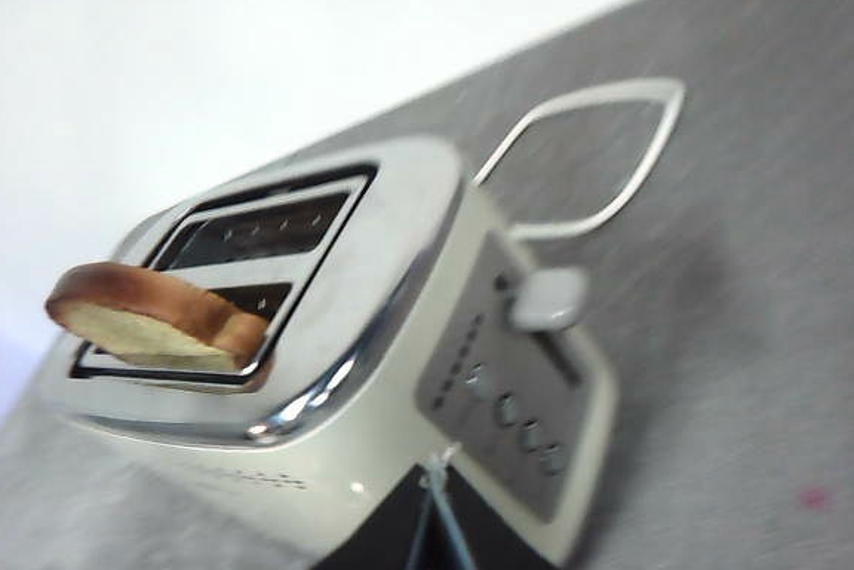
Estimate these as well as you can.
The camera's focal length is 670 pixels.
If a detector's box for the slice at (147,318) landed squarely on the toaster at (421,334), is the box displaced to the left or right of where it belongs?
(1) right
(2) left
(1) right
In the camera view, does sliding the slice at (147,318) toward the grey lever button at (549,300) mean moving it right or left?
(1) right
(2) left
(1) right
Looking through the wrist camera, on which side of the gripper would you find the grey lever button at (549,300): right or left?
(1) left
(2) right
(2) right
